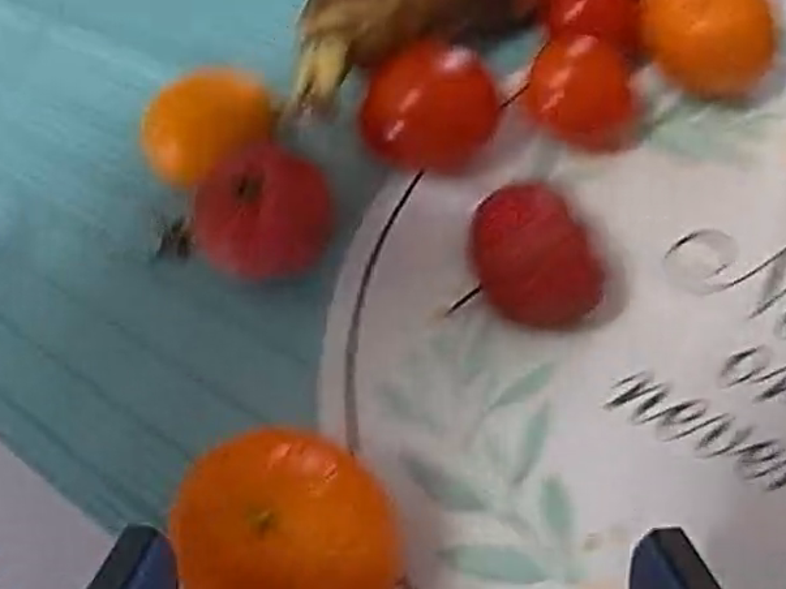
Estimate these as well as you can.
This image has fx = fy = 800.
If you edit the photo so the red apple and the small red fruit @ (533, 256) trade places, would the red apple then be on the left or right of the small red fruit @ (533, 256)?
Answer:
right
If a hook dragged the red apple horizontally until it lined up with the picture's centre, would it move right or left?
Answer:
right
